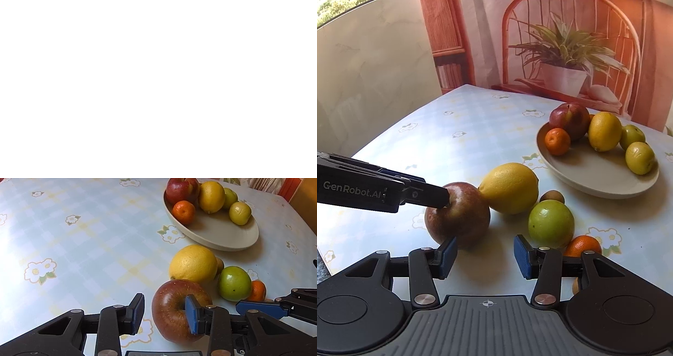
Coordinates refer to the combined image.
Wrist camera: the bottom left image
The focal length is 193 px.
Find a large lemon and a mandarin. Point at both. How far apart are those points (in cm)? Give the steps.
Large lemon: at (192, 264), depth: about 21.3 cm
Mandarin: at (184, 211), depth: about 30.6 cm
Offset across the image: about 7.9 cm
Depth offset = 30.6 - 21.3 = 9.3 cm
Total distance = sqrt(offset across the image^2 + depth offset^2) = sqrt(7.9^2 + 9.3^2) = 12.2 cm
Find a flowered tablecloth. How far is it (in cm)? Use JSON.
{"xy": [65, 233], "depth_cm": 25.6}
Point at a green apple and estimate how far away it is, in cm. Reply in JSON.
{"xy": [235, 283], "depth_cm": 22.4}
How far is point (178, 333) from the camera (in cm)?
15.4
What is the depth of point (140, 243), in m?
0.28
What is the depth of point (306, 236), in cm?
46.6
